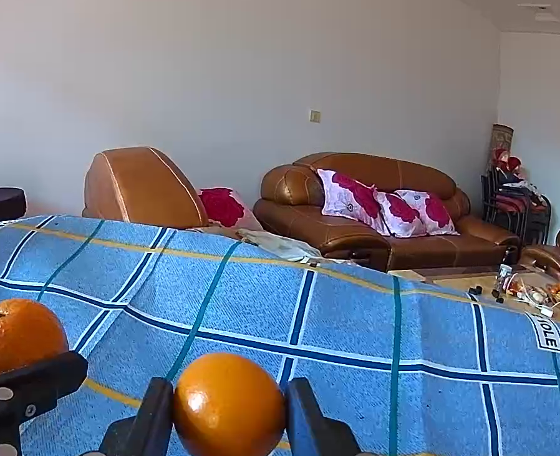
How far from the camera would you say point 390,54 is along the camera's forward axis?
3.041m

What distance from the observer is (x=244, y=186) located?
2759 mm

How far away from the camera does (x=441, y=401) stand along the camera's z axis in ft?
0.766

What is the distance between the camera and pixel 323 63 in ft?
9.141

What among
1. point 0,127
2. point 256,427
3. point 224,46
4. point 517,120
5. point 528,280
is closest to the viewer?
point 256,427

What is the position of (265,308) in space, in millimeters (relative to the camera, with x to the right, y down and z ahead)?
(-11, 63, 297)

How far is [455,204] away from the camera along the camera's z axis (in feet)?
10.471

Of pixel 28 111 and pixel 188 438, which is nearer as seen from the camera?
pixel 188 438

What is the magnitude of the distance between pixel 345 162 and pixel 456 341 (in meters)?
2.635

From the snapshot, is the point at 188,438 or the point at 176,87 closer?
the point at 188,438

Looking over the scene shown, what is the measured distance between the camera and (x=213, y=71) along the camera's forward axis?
244.3cm

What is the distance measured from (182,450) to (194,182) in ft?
8.200

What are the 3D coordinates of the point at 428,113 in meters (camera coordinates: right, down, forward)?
(1.438, -1.127, 3.382)

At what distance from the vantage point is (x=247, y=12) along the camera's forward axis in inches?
95.36

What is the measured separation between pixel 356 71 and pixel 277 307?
303.2cm

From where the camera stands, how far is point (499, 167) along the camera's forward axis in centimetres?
346.5

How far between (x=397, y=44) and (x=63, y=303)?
349.5 centimetres

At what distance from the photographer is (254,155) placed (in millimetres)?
2733

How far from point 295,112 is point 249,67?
48.2cm

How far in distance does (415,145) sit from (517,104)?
65.34 inches

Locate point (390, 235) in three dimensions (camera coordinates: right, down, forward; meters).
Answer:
(0.721, 0.031, 2.424)

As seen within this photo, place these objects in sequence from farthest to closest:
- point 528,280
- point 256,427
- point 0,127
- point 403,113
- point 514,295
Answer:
point 403,113, point 0,127, point 528,280, point 514,295, point 256,427

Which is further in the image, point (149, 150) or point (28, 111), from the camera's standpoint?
point (28, 111)
